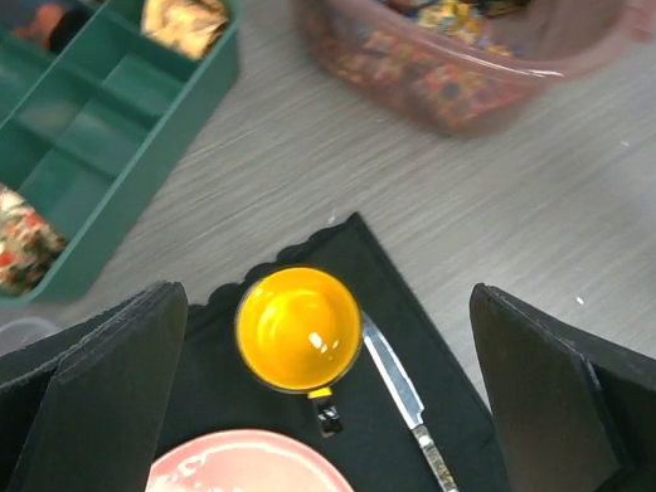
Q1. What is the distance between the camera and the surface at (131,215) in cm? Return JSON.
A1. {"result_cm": 43}

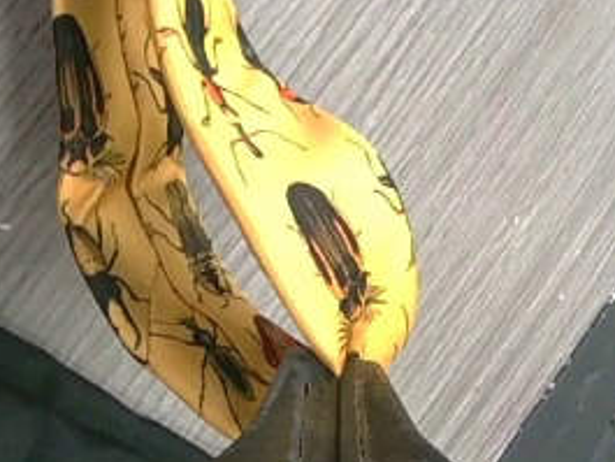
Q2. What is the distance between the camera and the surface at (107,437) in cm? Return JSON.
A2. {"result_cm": 20}

